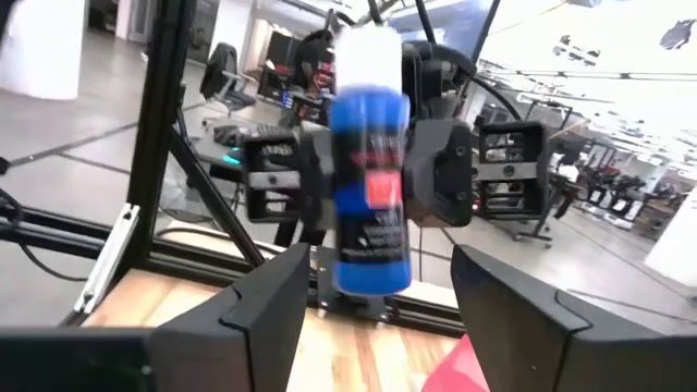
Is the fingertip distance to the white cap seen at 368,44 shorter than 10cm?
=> Yes.
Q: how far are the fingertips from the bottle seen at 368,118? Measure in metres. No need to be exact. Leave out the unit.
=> 0.05
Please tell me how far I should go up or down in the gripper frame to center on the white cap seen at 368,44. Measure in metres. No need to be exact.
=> up by 0.06
